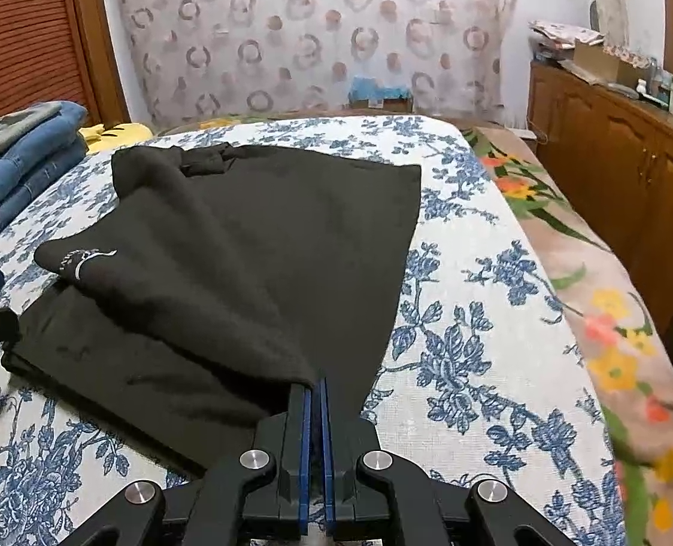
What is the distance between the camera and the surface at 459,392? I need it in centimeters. Roughly 16.0 cm from the viewpoint.
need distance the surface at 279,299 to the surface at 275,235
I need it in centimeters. About 5.9 cm.
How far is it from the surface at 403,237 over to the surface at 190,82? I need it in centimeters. About 214.0 cm.
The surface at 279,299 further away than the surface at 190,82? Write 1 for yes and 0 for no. 0
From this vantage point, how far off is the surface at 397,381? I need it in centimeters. It's roughly 16.6 cm from the lens.
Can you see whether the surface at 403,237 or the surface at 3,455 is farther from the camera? The surface at 403,237 is the more distant one.
